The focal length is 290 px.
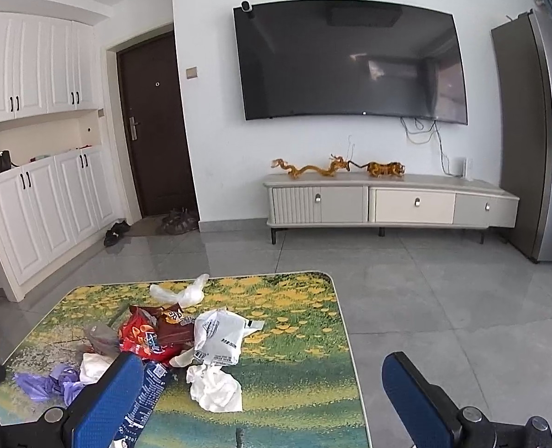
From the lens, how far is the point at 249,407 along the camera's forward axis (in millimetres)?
254

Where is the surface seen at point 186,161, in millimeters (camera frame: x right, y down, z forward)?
(-838, -616, 2596)

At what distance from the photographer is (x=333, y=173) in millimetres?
1792

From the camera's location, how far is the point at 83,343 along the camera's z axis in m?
0.359

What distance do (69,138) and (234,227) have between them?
6.287 ft

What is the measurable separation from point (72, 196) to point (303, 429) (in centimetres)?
255.6

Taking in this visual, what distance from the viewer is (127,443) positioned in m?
0.193

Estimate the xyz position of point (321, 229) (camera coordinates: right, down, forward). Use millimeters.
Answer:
(321, 37, 2010)

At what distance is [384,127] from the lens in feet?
5.765

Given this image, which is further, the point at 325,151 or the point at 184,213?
the point at 184,213

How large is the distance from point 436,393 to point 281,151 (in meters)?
1.911

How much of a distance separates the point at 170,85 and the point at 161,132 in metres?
0.486

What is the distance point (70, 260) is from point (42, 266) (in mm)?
307

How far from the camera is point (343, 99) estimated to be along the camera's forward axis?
66.41 inches

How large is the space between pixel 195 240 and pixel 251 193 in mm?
532

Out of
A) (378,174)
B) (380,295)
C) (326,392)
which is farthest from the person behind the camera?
(378,174)

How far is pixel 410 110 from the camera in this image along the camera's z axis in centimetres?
164.1

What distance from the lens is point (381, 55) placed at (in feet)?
5.063

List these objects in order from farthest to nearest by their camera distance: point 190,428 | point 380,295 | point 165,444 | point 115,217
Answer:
point 115,217
point 380,295
point 190,428
point 165,444

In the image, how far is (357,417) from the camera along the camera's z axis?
22.7 centimetres

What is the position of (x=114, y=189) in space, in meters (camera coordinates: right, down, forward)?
(-1.621, -0.409, 2.551)

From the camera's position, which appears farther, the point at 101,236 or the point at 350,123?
the point at 101,236

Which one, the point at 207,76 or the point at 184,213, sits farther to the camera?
the point at 184,213
